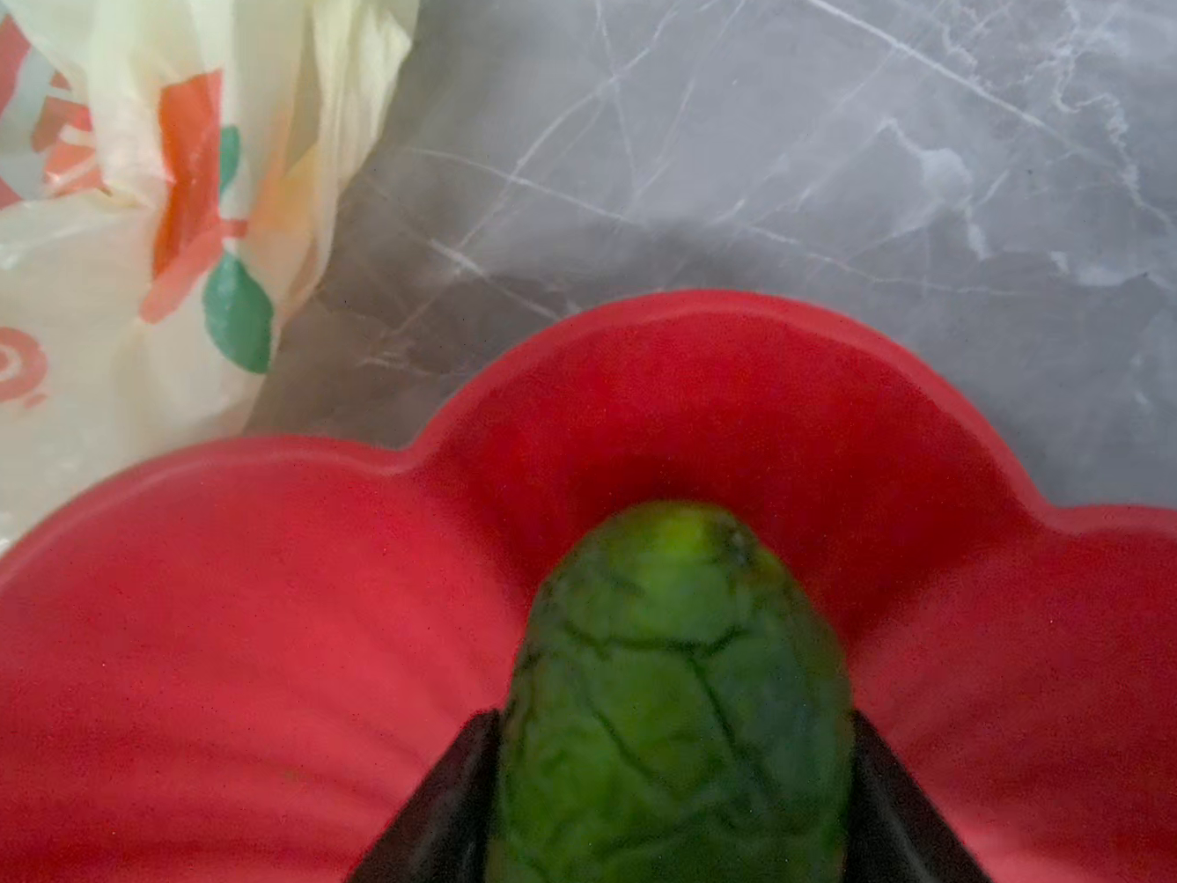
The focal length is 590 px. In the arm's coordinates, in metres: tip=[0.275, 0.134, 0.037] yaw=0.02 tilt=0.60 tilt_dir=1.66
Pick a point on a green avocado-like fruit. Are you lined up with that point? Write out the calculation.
Green avocado-like fruit: pixel (670, 732)
Going straight down, the gripper lands at: (651, 740)
Offset right in the picture: about 0.003 m
Offset up in the picture: about 0.011 m
Picture right, in the arm's axes = (cos(yaw), sin(yaw)) = (cos(0.02), sin(0.02)) = (1.000, 0.020)
Picture up, in the arm's axes = (-sin(yaw), cos(yaw)) = (-0.020, 1.000)
Move = offset right * picture right + offset up * picture up = 0.003 * (1.000, 0.020) + 0.011 * (-0.020, 1.000) = (0.003, 0.011) m
New position = tip + move = (0.275, 0.134) + (0.003, 0.011) = (0.278, 0.145) m
Length of the move = sqrt(0.003^2 + 0.011^2) = 0.011 m
Lined up (within 0.02 m)? 0.011 < 0.02, so yes
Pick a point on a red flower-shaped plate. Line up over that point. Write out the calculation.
Red flower-shaped plate: pixel (190, 668)
Going straight down, the gripper lands at: (651, 740)
Offset right in the picture: about -0.073 m
Offset up in the picture: about 0.010 m
Picture right, in the arm's axes = (cos(yaw), sin(yaw)) = (cos(0.02), sin(0.02)) = (1.000, 0.020)
Picture up, in the arm's axes = (-sin(yaw), cos(yaw)) = (-0.020, 1.000)
Move = offset right * picture right + offset up * picture up = -0.073 * (1.000, 0.020) + 0.010 * (-0.020, 1.000) = (-0.073, 0.009) m
New position = tip + move = (0.275, 0.134) + (-0.073, 0.009) = (0.202, 0.143) m
Length of the move = sqrt((-0.073)^2 + 0.009^2) = 0.074 m
Lined up to begin with (within 0.02 m)? 0.074 >= 0.02, so no
